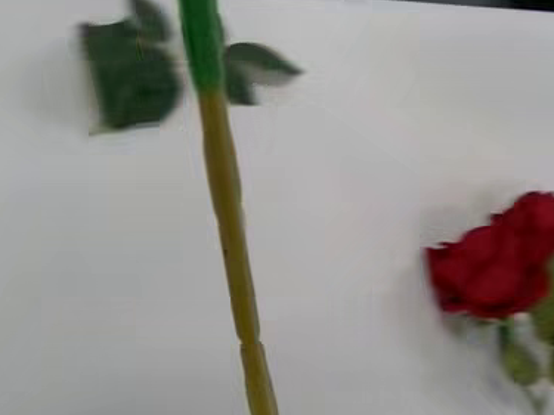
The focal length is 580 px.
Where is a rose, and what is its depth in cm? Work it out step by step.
Position in the image: (507, 266)
Edges: (491, 221), (536, 301)
Size in the image = sqrt((536 - 491)^2 + (301 - 221)^2) = 92 px
True size: about 6.6 cm
Distance from the camera = focal length * true size / size in the image = 580 * 6.6 / 92 = 41.6 cm
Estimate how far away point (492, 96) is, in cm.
64.1
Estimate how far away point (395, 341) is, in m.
0.430
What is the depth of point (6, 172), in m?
0.360
